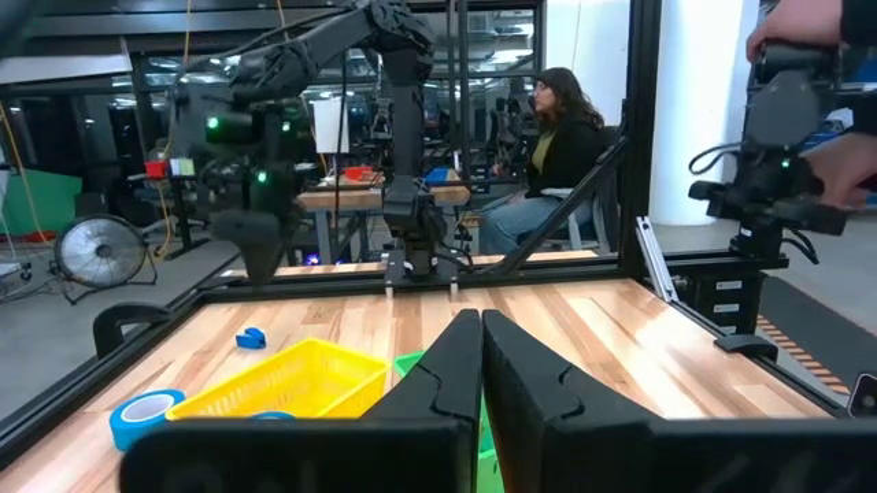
Question: Tell me the along-axis distance from the gripper's tips to the blue tape roll near x=139, y=415. Give it in cm.
Answer: 22.7 centimetres

Question: Relative to the TCP, is the blue tape roll near x=139, y=415 off to the right?
Answer: No

Question: Relative to the claw's center line in the wrist camera, how far up or down is the blue tape roll near x=139, y=415, in cm?
Answer: Down: 22.2 centimetres

